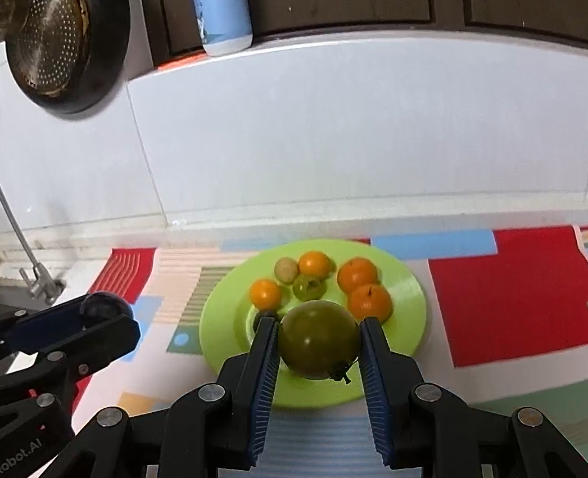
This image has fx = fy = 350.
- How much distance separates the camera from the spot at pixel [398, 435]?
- Roughly 66 mm
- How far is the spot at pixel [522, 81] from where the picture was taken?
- Roughly 290 mm
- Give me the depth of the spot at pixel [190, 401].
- Roughly 75 mm
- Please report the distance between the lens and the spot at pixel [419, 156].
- Roughly 363 mm
